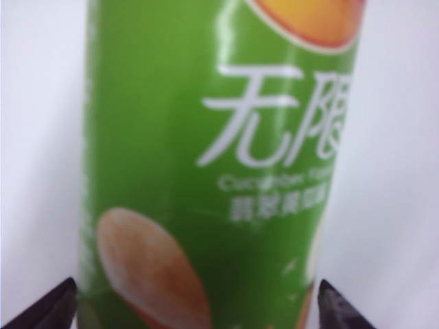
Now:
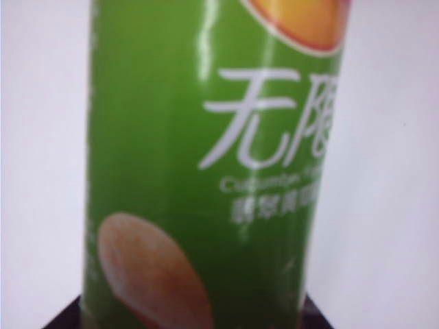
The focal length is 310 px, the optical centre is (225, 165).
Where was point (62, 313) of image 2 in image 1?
on the gripper
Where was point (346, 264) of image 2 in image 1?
out of view
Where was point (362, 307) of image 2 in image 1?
out of view
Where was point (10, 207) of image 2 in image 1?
out of view
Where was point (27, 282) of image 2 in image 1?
out of view
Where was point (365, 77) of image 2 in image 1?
out of view
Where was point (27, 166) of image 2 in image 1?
out of view
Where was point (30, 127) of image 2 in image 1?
out of view
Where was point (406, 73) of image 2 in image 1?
out of view
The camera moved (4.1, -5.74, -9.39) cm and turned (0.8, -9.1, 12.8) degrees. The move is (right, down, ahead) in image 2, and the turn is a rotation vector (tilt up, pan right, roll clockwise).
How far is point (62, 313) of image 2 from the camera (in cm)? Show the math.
Same point in image 1: it moves with the camera, so can't triangulate
Estimated depth ≈ 8.2 cm
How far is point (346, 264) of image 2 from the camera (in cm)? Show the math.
Same point in image 1: out of view, so can't triangulate
Estimated depth ≈ 20.0 cm
